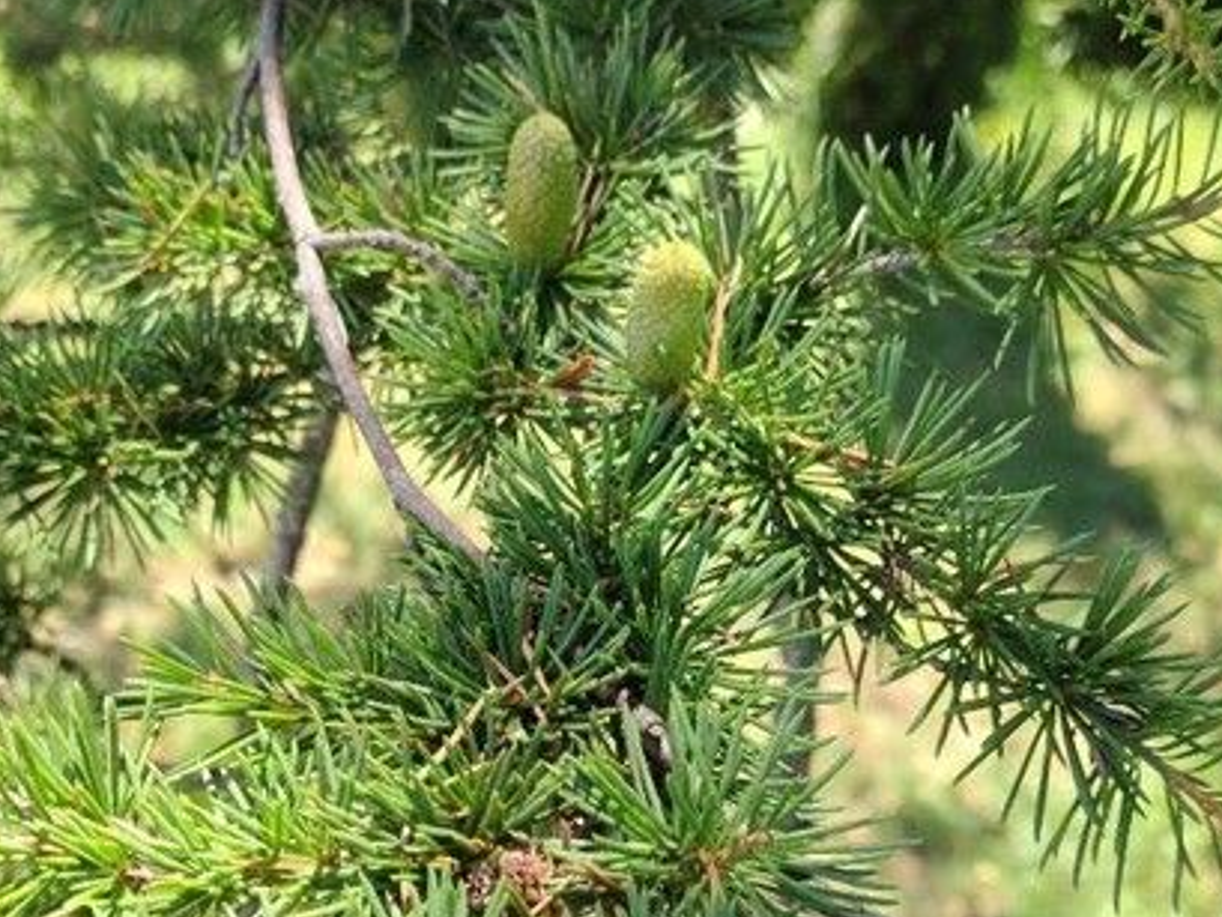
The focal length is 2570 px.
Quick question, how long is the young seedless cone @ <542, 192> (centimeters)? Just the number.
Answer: 3.4
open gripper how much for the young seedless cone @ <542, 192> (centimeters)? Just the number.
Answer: 1.5
